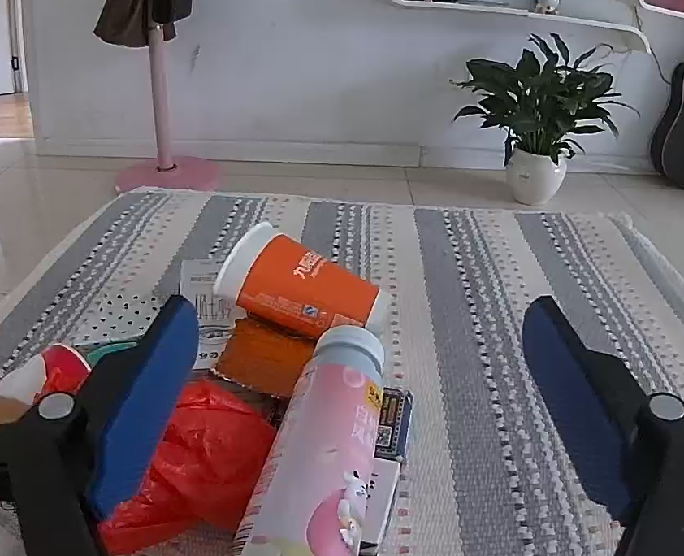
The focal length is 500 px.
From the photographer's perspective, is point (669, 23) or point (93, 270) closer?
point (93, 270)

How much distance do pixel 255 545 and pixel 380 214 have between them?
45.1 centimetres

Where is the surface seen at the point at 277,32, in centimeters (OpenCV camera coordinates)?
(-22.7, -81.7, 153.0)

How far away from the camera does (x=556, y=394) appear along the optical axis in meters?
0.095

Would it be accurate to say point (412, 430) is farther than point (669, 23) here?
No

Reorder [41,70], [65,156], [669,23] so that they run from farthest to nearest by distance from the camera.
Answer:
1. [65,156]
2. [41,70]
3. [669,23]

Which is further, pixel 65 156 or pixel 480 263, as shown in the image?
pixel 65 156

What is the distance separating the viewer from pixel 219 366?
308 mm

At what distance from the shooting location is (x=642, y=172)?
5.838 ft

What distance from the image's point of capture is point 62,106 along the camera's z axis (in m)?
1.686

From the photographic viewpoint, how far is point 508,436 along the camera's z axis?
318mm

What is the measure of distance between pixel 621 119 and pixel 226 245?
1.738m

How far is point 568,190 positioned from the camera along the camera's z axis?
5.396ft

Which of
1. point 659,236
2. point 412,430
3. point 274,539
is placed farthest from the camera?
point 659,236

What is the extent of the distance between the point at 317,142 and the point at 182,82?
21.35 inches

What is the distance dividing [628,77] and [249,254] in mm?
1808

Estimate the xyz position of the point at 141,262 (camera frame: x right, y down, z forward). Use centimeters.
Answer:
(-20.2, -1.0, 48.0)

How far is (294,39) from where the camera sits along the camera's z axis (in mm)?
1543

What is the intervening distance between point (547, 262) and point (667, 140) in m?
1.576

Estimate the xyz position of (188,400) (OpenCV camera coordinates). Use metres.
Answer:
(-0.074, 0.061, 0.232)

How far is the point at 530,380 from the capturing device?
0.362m

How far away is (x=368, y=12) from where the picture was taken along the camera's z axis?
1483 mm

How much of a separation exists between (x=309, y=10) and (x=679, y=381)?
155.2 centimetres
